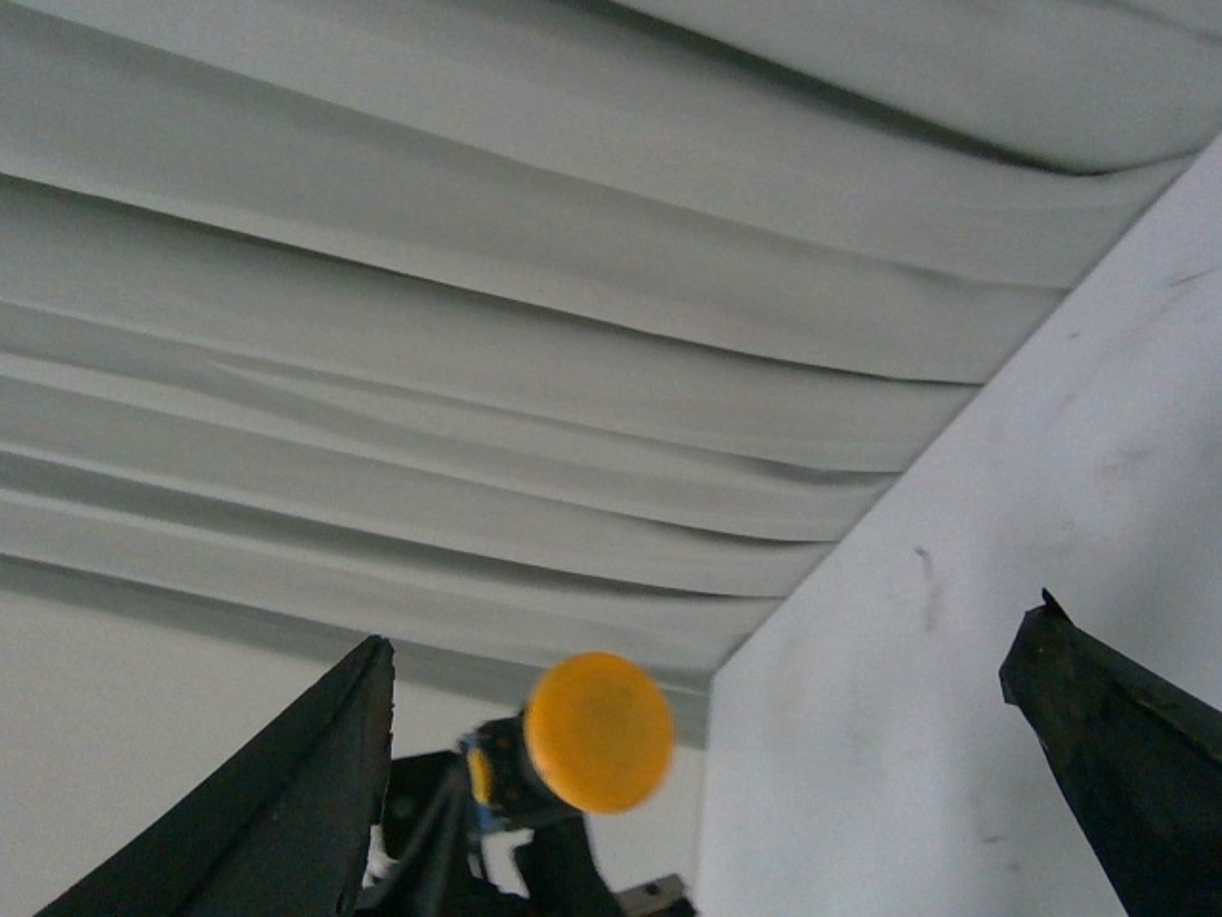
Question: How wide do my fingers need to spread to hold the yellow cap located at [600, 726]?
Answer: 3.6 cm

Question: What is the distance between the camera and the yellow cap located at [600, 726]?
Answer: 18.4 cm

